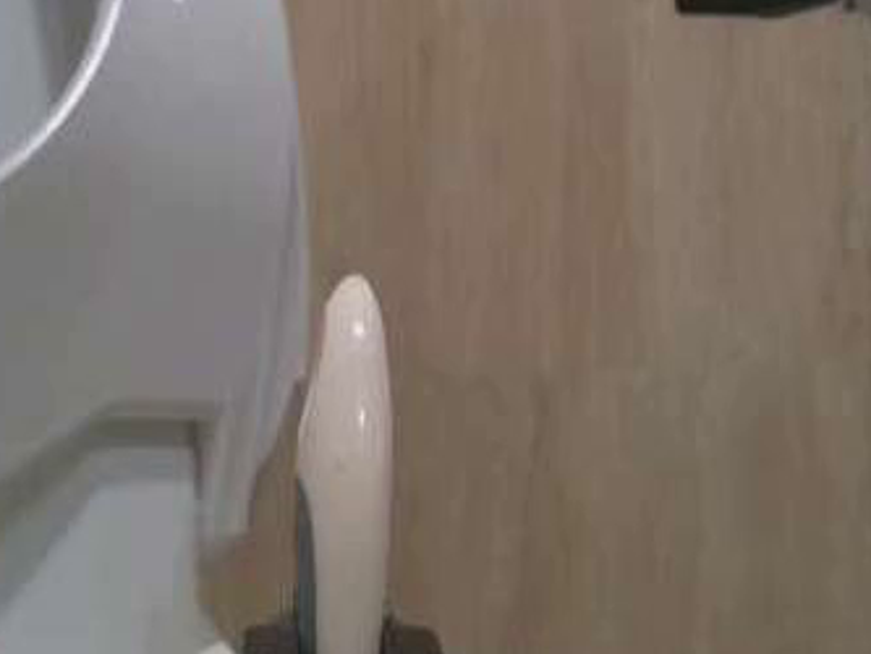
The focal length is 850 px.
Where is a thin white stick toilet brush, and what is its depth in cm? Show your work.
Position in the image: (346, 506)
Edge pixels: (302, 512), (391, 512)
Size in the image = 391 - 302 = 89 px
Actual size ≈ 1.9 cm
Depth = focal length * actual size / size in the image = 850 * 1.9 / 89 = 18.1 cm
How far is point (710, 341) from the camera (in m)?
0.54
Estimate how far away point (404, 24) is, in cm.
68.5
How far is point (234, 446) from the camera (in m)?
0.36
